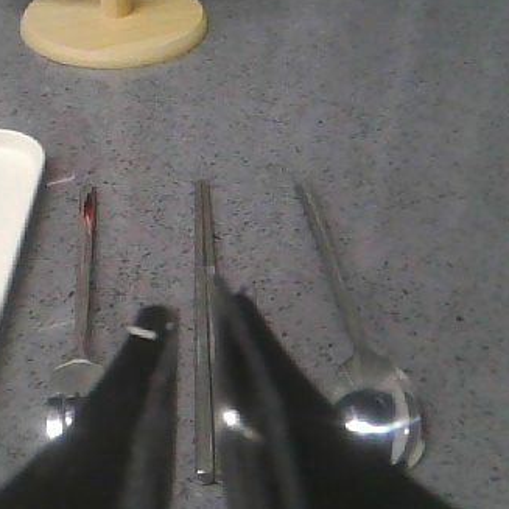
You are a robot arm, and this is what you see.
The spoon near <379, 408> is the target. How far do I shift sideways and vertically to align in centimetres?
right 7.5; down 14.0
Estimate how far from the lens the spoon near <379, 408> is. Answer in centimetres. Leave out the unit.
31.7
